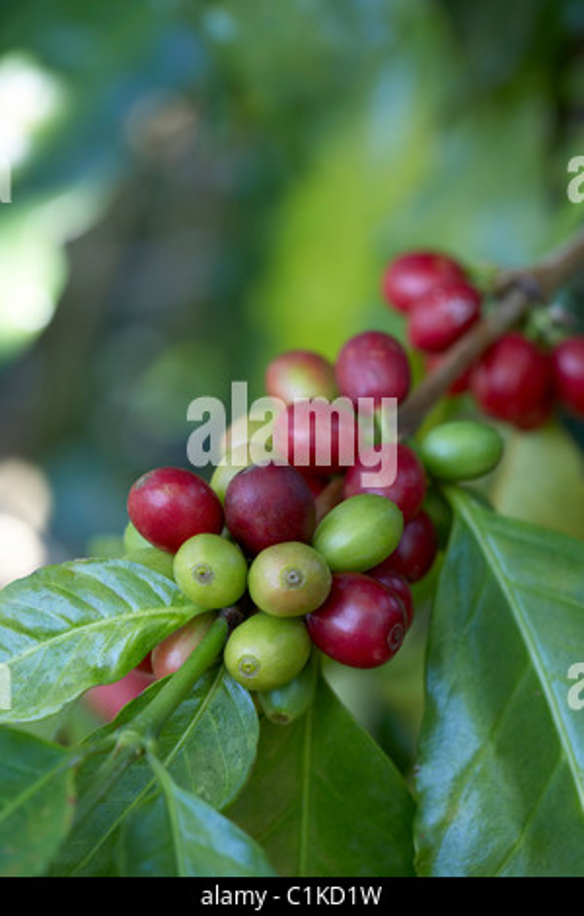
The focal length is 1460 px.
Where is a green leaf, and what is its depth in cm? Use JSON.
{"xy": [187, 757], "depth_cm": 22.6}
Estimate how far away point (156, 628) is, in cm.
22.7
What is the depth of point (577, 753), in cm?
23.5
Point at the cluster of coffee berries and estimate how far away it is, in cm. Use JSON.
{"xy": [306, 523], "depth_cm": 23.1}
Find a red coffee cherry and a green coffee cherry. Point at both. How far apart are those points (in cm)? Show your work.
Red coffee cherry: at (359, 622), depth: about 22.3 cm
Green coffee cherry: at (267, 651), depth: about 22.0 cm
Difference in the image plane: about 1.5 cm
Depth difference = 22.3 - 22.0 = 0.3 cm
Straight-line distance = sqrt(difference in the image plane^2 + depth difference^2) = sqrt(1.5^2 + 0.3^2) = 1.5 cm
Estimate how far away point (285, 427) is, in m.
0.246
